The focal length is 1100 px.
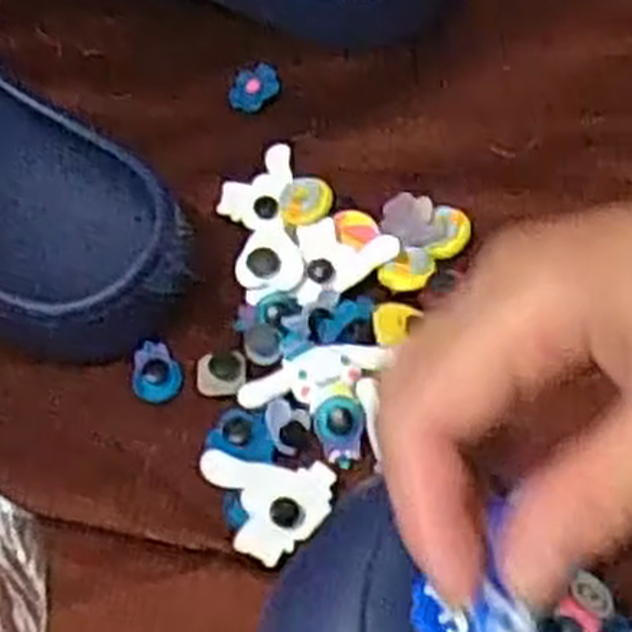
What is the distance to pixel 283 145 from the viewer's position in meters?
0.49

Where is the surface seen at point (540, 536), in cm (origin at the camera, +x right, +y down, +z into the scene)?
(4.9, 4.8, 24.1)

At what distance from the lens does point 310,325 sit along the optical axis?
437 millimetres

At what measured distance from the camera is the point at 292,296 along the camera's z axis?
1.472 ft

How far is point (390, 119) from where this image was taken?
1.650ft

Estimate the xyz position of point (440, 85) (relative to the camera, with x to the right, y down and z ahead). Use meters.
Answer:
(0.058, -0.108, 0.504)

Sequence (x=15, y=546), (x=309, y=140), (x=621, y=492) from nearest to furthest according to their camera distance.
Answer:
(x=621, y=492) → (x=15, y=546) → (x=309, y=140)

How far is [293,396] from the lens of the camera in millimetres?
425

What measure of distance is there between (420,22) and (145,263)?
191mm

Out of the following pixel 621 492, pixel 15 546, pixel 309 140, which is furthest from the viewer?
pixel 309 140

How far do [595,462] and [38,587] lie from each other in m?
0.23

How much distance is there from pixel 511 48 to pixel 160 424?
244mm

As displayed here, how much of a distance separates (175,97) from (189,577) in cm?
23.9

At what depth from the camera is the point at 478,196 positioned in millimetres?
479

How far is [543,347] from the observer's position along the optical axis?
23.2cm

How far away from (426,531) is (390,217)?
0.810 ft

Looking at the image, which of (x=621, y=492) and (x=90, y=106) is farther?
(x=90, y=106)

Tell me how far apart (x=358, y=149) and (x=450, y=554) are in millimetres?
290

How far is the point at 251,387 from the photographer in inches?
16.81

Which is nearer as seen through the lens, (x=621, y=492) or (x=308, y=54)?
(x=621, y=492)

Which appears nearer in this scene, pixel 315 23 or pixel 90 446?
pixel 90 446

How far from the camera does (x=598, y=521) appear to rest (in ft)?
0.79

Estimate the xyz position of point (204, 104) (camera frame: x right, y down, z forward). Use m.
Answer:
(-0.054, -0.102, 0.525)
